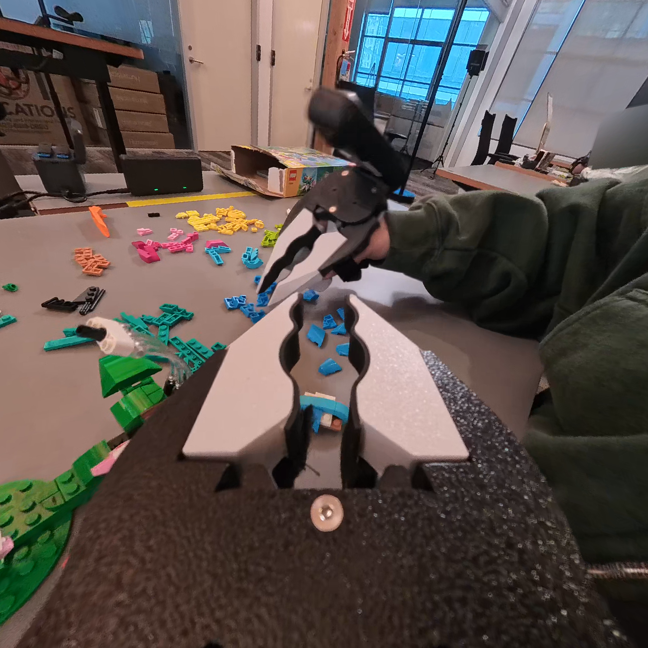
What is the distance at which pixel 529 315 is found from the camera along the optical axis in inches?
12.59

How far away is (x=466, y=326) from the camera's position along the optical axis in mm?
341

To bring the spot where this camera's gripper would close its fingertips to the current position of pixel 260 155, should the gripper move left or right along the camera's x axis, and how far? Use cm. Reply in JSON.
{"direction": "left", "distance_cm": 15.6}

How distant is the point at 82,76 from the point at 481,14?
248.79 inches

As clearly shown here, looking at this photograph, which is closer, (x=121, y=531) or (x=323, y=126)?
(x=121, y=531)

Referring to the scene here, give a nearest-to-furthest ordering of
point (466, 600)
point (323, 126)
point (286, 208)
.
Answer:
point (466, 600) < point (323, 126) < point (286, 208)

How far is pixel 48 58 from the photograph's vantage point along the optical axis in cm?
106.5

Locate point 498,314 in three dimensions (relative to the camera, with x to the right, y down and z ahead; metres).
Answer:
(0.213, -0.012, 0.333)

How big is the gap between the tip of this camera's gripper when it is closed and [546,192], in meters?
0.309

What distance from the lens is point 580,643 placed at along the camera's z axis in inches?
1.45

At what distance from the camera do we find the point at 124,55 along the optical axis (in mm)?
1168

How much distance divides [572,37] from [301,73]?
4148 mm

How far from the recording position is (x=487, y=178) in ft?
5.380

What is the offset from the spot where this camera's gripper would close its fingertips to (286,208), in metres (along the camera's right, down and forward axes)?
(-0.076, -0.219, 0.398)

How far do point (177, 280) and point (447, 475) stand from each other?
324mm

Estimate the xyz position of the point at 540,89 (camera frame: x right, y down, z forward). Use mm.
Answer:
(3589, -3892, 4507)

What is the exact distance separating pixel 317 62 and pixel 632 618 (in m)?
5.888

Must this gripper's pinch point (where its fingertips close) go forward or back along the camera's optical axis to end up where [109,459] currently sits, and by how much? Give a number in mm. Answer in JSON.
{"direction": "back", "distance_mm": 32}

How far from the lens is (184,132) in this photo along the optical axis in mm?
3455

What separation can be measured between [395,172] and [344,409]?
0.721 feet

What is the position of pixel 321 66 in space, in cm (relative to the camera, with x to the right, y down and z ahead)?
(-3.5, -409.3, 433.0)

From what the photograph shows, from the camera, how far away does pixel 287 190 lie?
59.2 cm

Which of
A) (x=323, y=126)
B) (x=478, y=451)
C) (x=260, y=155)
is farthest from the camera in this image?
(x=260, y=155)

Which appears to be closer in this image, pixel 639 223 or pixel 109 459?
pixel 109 459

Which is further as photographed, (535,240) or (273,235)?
(273,235)

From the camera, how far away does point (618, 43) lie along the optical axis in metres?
3.901

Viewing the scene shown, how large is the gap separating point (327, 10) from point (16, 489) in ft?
19.606
